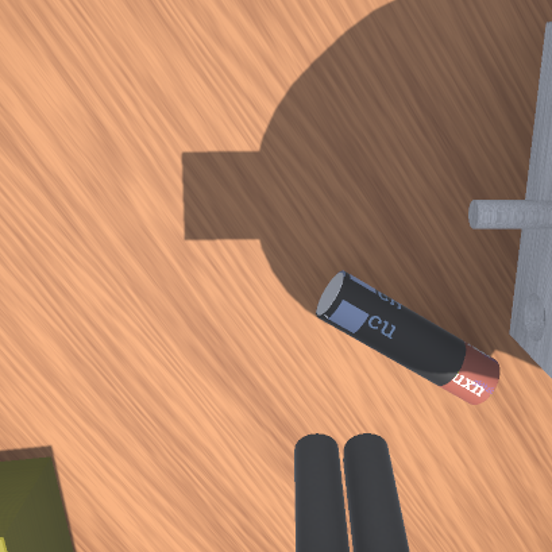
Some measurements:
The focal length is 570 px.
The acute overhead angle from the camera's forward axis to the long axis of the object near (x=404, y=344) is 58°.
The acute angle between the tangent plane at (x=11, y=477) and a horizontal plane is 90°.
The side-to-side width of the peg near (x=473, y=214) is 1 centimeter.
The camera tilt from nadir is 19°.
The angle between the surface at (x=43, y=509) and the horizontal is 90°.
